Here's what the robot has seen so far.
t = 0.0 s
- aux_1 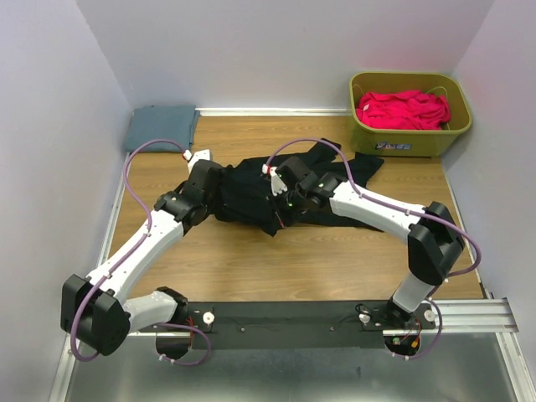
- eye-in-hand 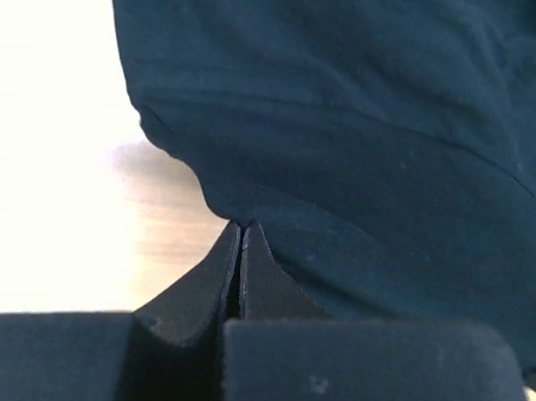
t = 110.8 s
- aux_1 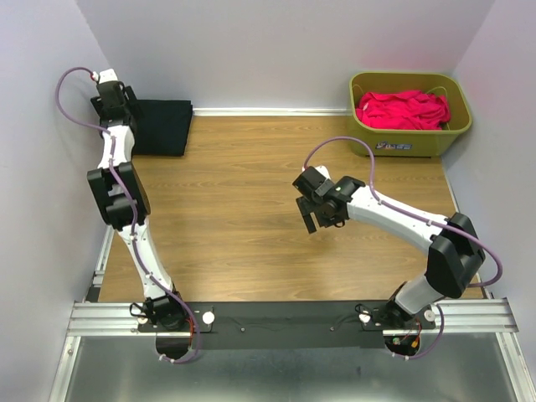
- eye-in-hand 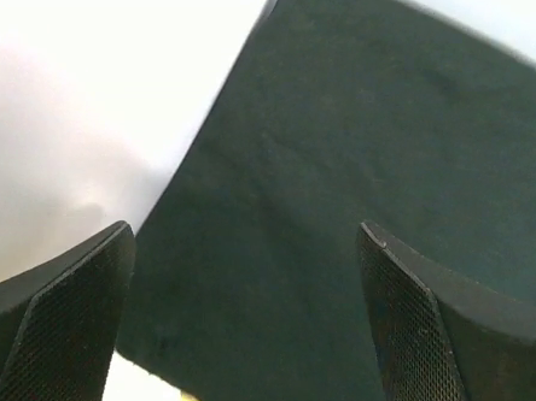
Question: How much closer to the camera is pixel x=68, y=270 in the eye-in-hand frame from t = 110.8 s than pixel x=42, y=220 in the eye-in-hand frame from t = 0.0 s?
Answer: 16.4 cm.

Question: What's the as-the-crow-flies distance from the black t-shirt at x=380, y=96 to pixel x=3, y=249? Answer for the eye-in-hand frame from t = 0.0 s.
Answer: 23.6 cm.

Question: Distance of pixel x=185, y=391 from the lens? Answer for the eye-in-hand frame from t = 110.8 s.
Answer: 24.6 cm.

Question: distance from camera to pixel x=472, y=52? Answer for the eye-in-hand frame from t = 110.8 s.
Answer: 25.7 cm.

